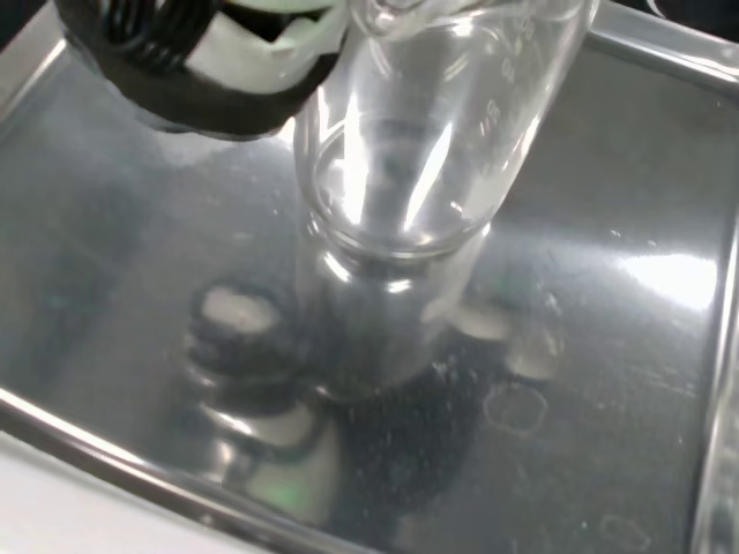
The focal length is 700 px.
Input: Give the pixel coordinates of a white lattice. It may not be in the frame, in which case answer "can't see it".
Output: can't see it
